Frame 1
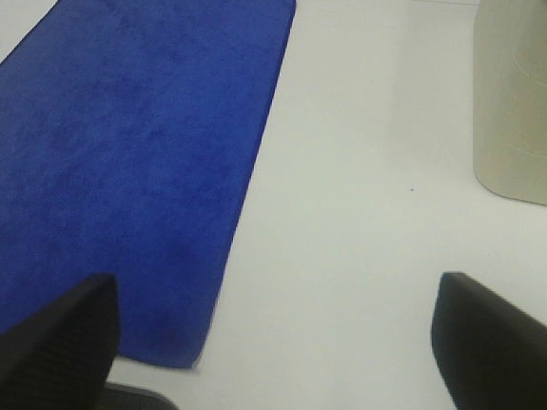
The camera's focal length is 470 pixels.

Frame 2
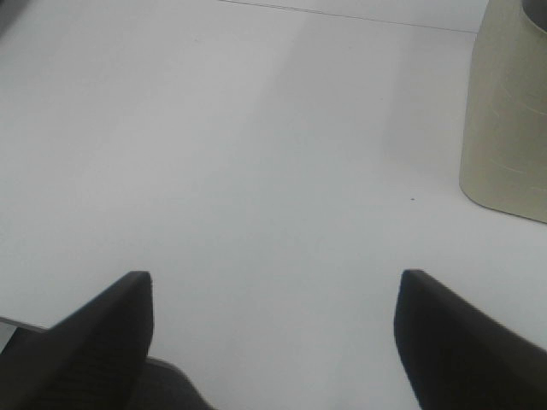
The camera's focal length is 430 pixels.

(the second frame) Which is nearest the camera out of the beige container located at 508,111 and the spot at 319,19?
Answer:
beige container located at 508,111
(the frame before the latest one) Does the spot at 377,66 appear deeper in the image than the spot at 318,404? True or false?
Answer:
true
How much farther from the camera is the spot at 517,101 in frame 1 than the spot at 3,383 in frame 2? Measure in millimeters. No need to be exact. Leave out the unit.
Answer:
308
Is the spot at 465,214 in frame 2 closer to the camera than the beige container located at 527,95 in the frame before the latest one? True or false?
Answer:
false
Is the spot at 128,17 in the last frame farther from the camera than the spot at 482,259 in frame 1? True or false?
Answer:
true
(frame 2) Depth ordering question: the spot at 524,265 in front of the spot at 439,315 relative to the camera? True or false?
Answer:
false
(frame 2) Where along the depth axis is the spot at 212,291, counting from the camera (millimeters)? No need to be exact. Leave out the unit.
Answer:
376
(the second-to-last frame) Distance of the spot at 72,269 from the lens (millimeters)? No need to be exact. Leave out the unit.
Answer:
393
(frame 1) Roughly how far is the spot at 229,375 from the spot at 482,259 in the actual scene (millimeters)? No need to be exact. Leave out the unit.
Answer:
227
